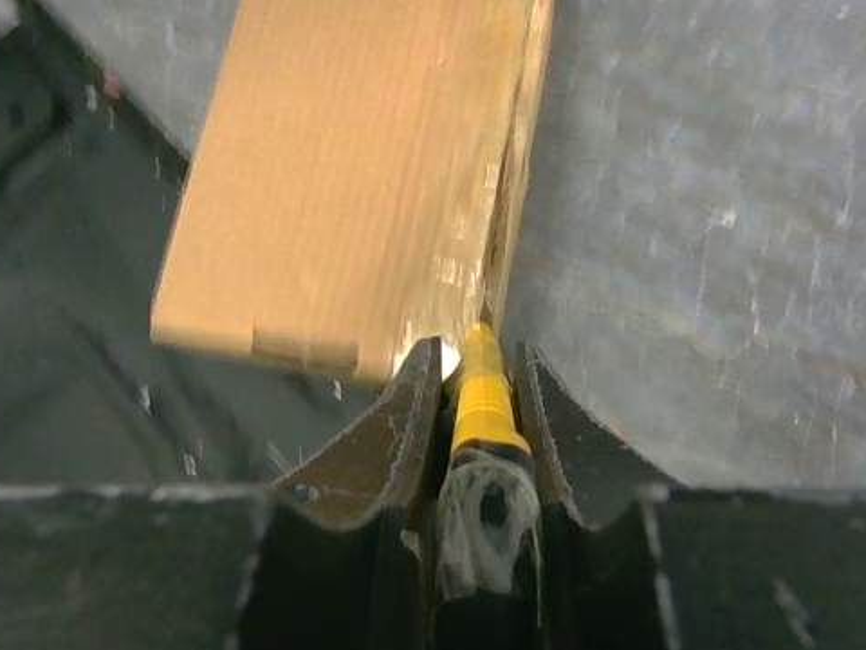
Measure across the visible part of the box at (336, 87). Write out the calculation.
Real size ~ 9.8 cm
Opposite edges: (222, 66), (534, 125)
Size in the image = sqrt((534 - 222)**2 + (125 - 66)**2) = 318 px
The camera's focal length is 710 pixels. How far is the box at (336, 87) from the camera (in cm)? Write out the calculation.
Depth = focal length * real size / size in the image = 710 * 9.8 / 318 = 21.9 cm
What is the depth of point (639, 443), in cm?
23.9
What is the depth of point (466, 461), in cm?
8.9
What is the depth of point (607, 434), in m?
0.10
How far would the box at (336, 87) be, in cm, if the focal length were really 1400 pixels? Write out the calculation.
Depth = focal length * real size / size in the image = 1400 * 9.8 / 318 = 43.1 cm
